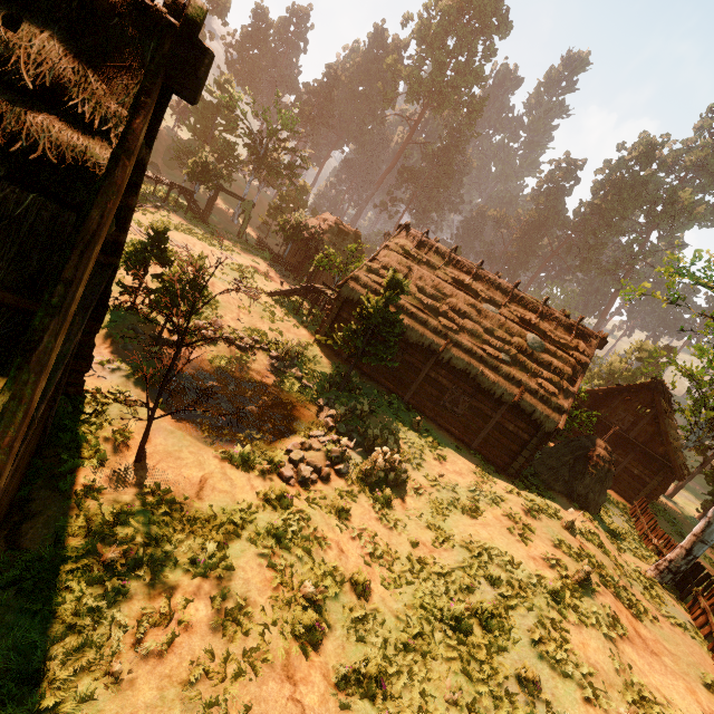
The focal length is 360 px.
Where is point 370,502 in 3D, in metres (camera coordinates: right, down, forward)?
(0.45, 4.71, 11.55)

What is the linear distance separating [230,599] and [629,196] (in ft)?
256

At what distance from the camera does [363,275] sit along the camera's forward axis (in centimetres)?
1911

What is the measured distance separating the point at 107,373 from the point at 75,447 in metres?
3.37

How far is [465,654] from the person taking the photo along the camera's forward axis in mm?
7504

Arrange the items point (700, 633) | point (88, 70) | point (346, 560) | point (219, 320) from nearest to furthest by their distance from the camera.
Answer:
point (88, 70) → point (346, 560) → point (700, 633) → point (219, 320)

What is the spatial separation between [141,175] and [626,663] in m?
14.1

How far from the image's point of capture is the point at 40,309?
259 centimetres

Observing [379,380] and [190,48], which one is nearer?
[190,48]

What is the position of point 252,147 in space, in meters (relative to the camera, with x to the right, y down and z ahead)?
(-11.44, -22.94, 39.16)

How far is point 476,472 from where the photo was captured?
49.6 ft

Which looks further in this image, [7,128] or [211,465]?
[211,465]

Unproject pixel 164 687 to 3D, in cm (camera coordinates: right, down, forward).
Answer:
(-273, 470, 507)

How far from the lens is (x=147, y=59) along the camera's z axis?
3.49 m

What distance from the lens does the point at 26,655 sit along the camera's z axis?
15.9 feet

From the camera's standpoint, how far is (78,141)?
9.18 ft

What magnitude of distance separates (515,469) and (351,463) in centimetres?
856

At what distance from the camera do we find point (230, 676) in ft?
17.7

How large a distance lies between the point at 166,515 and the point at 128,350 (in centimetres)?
649

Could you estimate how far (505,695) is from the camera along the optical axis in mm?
6859

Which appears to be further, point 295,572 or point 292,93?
point 292,93

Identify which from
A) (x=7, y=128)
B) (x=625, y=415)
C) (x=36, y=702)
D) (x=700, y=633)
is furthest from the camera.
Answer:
(x=625, y=415)

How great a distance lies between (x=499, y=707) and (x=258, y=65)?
260ft
